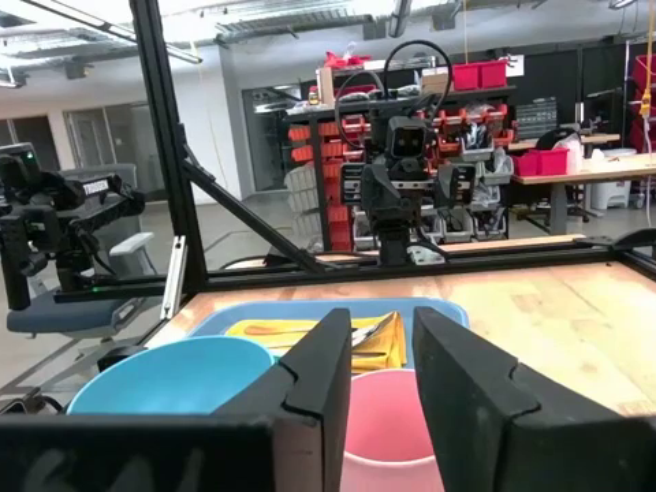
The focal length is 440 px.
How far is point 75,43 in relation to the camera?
4.940 meters

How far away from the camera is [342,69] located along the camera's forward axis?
3.380m

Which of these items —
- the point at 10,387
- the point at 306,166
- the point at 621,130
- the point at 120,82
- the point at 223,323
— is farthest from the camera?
the point at 120,82

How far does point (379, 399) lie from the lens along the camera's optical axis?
0.265 m

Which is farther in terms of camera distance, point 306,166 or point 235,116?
point 235,116

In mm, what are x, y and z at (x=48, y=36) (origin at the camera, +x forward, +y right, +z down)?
(4862, -3066, -2301)

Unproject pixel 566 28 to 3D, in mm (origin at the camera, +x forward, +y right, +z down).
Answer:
(4519, 2496, -2280)

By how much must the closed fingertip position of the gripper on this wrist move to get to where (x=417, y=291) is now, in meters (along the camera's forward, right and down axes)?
(0.572, 0.126, 0.052)

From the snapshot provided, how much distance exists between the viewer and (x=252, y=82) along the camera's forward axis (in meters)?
5.247

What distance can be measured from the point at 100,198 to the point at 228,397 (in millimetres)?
476

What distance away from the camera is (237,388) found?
425 mm

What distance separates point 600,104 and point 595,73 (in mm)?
357

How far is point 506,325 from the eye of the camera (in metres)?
0.536

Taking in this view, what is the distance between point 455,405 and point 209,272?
0.798 meters

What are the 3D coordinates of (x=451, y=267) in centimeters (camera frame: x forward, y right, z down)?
(74.7, 21.2, 3.6)

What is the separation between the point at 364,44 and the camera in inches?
202.39

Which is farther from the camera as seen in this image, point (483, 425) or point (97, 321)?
point (97, 321)

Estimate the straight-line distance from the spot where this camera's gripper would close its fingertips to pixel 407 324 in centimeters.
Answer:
48.3

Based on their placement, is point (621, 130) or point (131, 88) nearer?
point (621, 130)

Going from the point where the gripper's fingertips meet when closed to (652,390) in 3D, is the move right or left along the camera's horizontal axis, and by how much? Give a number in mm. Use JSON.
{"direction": "right", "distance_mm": 278}

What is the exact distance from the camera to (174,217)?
2.471ft

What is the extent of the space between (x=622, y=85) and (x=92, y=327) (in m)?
4.544

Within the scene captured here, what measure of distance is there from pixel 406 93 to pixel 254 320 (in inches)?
78.96

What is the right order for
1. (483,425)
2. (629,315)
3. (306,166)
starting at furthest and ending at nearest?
(306,166)
(629,315)
(483,425)

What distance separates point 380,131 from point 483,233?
1.891 m

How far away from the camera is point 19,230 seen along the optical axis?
2.013 feet

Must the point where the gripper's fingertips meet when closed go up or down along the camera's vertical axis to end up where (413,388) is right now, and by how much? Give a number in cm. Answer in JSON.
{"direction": "down", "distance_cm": 6.7}
